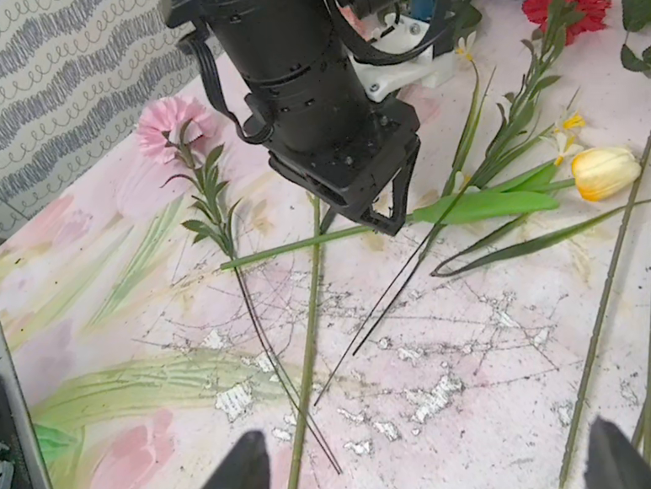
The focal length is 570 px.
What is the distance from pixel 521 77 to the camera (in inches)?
18.20

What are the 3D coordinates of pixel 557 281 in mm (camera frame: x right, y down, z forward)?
(156, 22, 367)

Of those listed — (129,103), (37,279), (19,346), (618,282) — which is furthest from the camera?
(129,103)

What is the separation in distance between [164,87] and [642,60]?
1.820 ft

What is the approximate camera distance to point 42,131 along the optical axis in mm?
679

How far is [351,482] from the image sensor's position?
0.372m

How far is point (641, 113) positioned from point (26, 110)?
62.1 centimetres

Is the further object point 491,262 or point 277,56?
point 491,262

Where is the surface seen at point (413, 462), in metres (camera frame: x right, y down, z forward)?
(0.056, 0.117, 0.359)

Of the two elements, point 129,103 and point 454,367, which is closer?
point 454,367

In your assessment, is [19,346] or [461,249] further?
[19,346]

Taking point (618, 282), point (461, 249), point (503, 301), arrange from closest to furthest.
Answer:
point (618, 282)
point (503, 301)
point (461, 249)

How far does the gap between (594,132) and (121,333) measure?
0.411 meters

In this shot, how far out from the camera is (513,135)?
0.427m

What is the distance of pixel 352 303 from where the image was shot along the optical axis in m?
0.431

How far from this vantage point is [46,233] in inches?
25.03

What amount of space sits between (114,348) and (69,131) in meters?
0.296

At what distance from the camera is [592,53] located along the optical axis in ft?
1.445

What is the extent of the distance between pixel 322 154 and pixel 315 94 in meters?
0.040

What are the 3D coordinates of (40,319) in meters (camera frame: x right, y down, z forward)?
(-0.246, 0.054, 0.572)

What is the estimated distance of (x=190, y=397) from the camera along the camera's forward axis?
17.92 inches

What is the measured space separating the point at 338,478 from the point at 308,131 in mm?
200

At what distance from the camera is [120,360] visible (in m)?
0.505
